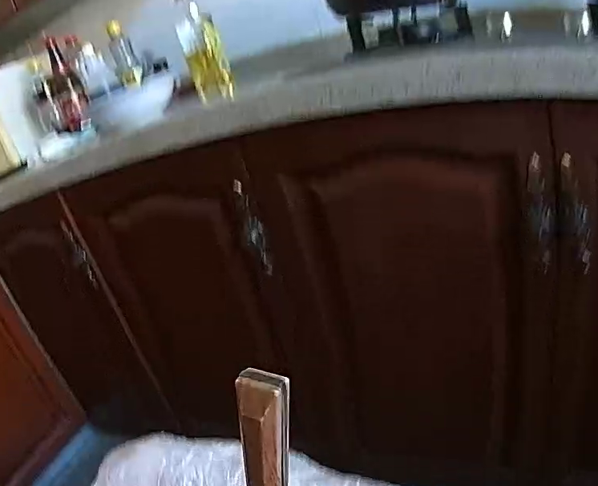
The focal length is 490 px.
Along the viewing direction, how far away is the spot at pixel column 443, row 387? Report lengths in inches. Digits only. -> 28.6
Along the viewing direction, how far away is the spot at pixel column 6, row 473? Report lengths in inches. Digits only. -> 40.2
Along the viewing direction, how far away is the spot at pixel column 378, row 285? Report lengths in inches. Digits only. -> 27.4
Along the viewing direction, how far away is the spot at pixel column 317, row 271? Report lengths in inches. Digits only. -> 28.5
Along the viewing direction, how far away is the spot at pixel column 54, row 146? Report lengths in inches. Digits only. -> 38.2
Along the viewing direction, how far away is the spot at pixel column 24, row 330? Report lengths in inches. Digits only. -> 44.2
